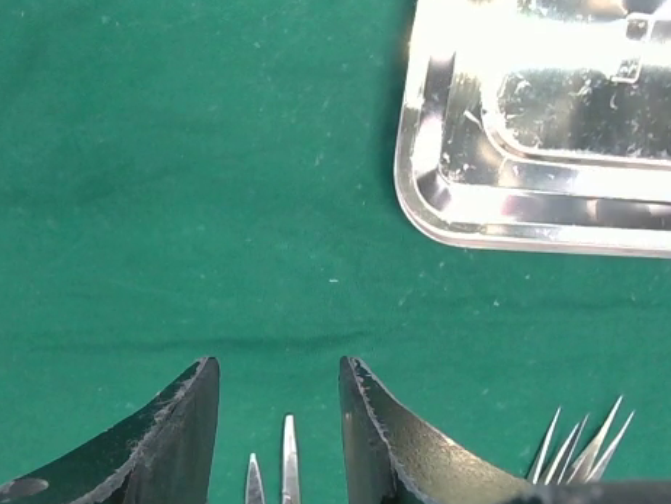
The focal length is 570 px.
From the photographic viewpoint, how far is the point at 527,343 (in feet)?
0.885

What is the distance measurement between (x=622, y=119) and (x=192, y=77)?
0.176 metres

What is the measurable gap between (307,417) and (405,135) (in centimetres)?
13.5

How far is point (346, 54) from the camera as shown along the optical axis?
213 mm

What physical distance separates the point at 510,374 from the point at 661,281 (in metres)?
0.083

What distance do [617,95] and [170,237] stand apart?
19.2 cm

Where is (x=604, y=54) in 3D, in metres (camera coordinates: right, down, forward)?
(0.107, -0.079, 0.231)

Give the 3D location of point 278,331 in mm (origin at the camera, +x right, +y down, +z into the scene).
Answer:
(-25, 35, 245)

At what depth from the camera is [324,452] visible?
0.270 meters

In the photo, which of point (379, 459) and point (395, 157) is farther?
point (395, 157)

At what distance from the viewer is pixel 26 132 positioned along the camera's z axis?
201 mm

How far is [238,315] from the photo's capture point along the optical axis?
23.9 centimetres

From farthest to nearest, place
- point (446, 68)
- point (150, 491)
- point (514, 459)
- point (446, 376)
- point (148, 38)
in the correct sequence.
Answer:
point (514, 459), point (446, 376), point (446, 68), point (148, 38), point (150, 491)

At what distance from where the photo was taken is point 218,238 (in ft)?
0.744

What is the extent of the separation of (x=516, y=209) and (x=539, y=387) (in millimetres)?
94

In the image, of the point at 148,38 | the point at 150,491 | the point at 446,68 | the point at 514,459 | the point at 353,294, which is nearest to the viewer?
the point at 150,491

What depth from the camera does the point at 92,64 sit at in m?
0.198

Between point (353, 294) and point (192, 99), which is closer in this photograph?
point (192, 99)

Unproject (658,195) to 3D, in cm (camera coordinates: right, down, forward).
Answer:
(14.3, -2.5, 25.6)

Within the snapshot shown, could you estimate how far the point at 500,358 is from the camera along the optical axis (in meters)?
0.270

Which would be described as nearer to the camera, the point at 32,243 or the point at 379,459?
the point at 379,459

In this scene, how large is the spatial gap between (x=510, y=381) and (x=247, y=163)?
0.163 m

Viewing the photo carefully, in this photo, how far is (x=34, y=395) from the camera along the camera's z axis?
0.235 metres
